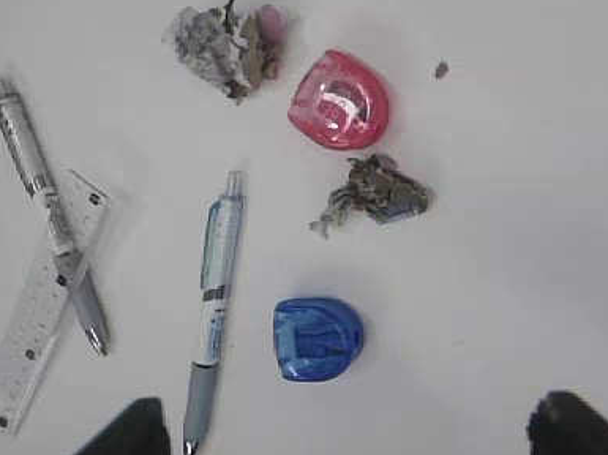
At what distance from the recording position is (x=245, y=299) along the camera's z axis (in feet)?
1.233

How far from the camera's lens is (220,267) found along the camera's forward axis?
0.368 metres

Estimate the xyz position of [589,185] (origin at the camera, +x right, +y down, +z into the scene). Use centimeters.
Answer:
(11.7, -1.7, 31.2)

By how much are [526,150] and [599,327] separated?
0.080m

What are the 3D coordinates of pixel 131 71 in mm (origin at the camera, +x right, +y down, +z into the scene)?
(-82, -74, 381)

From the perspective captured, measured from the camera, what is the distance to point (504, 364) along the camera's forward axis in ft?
1.097

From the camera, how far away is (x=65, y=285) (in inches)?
15.83

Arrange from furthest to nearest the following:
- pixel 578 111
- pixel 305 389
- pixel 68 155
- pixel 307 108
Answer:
pixel 68 155 > pixel 305 389 > pixel 307 108 > pixel 578 111

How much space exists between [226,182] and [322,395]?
0.111m

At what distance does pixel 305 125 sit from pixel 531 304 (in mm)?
124

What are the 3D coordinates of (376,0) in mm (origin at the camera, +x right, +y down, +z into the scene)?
(31, -97, 334)

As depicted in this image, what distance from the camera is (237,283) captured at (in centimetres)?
37.6

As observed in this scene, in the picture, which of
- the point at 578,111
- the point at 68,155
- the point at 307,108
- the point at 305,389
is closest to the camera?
the point at 578,111

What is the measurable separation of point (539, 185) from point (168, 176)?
0.575 feet

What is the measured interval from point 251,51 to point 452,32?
0.085 metres

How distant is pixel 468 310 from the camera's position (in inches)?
13.27

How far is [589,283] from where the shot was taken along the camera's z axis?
317 millimetres

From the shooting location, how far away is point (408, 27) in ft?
1.085

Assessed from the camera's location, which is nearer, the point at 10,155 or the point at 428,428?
the point at 428,428

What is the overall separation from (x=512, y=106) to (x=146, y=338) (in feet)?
0.701

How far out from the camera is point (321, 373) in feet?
1.140

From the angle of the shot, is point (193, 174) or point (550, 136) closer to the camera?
point (550, 136)

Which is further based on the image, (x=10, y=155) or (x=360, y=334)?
(x=10, y=155)
